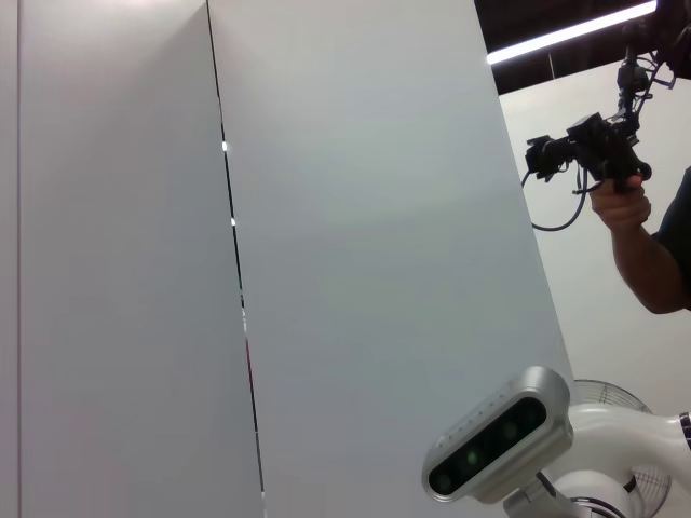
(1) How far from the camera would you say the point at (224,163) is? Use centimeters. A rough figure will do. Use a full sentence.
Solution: Looking through the camera, the point at (224,163) is about 104 centimeters away.
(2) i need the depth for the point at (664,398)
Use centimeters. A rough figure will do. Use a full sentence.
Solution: Measured from the camera, the point at (664,398) is 250 centimeters away.
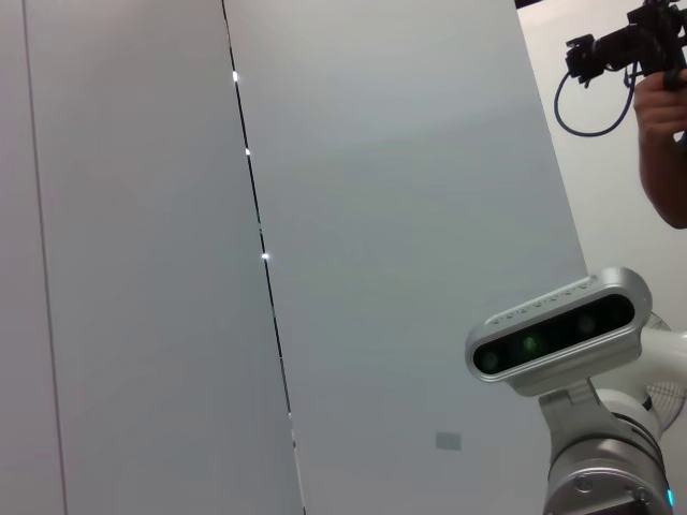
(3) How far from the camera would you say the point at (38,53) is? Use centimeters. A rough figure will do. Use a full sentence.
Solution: Looking through the camera, the point at (38,53) is about 62 centimeters away.
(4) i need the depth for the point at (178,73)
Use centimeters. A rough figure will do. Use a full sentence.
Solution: Measured from the camera, the point at (178,73) is 87 centimeters away.
